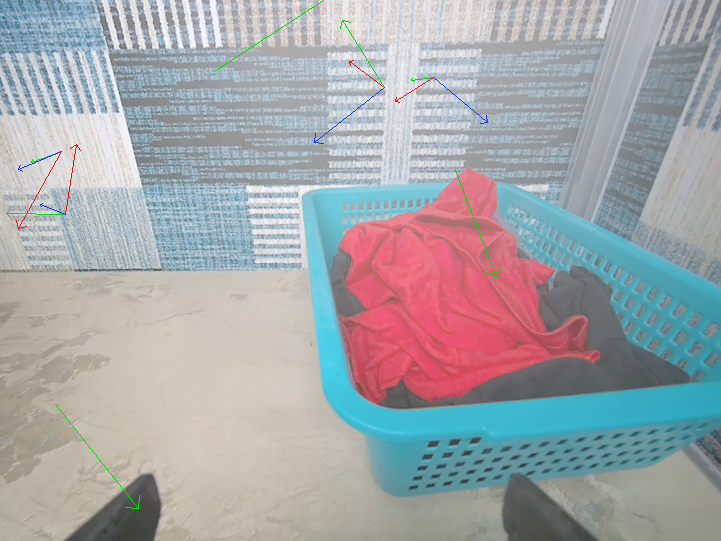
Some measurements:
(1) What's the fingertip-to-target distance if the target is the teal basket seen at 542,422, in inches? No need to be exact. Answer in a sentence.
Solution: It measures 4 inches.
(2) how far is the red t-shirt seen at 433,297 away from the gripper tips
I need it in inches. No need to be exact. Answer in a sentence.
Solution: The gap is 8 inches.
